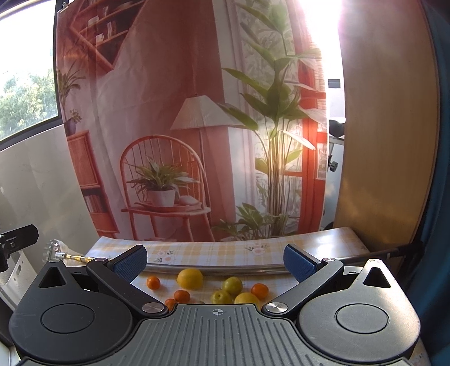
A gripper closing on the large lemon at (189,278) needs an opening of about 6 cm.
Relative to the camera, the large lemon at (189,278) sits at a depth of 47 cm.
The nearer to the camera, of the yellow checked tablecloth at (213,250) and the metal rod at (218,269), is the metal rod.
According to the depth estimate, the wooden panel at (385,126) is 42 cm from the camera.
